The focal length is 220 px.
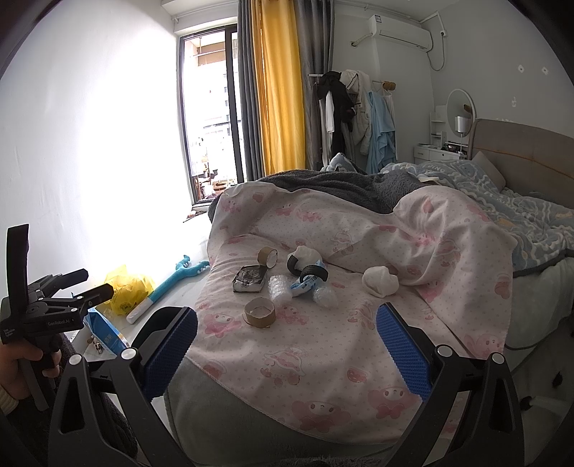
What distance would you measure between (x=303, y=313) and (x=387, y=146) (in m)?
2.10

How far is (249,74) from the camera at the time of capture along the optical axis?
5.368 ft

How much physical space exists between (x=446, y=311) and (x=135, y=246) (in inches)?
66.74

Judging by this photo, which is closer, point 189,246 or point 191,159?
point 189,246

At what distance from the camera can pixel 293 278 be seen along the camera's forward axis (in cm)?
44.1

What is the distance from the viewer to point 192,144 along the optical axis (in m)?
2.30

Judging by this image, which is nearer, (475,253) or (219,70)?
(475,253)

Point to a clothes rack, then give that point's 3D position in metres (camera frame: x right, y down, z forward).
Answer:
(354,107), at (0.658, -1.291, 1.756)

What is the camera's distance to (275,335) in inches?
11.55

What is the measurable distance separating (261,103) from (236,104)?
1.601 feet

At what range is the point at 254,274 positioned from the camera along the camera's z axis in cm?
41.3

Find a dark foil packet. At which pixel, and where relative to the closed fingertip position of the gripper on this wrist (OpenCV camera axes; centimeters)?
[250,278], offset (-6.7, 3.1, 27.5)

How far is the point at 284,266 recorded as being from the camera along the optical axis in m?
0.48

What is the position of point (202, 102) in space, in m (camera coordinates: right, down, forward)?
(-1.111, -1.845, 2.333)

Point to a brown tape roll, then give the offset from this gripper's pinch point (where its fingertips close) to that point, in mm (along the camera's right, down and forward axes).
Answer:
[260, 312], offset (-39, 67, 184)

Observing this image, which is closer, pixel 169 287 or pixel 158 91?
pixel 169 287

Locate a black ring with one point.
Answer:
(313, 271)

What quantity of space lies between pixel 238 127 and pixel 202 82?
132.4 centimetres

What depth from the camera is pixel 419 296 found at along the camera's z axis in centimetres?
34.9

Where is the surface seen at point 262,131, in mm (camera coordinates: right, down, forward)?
(-231, -1060, 1912)

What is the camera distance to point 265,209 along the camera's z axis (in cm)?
62.2
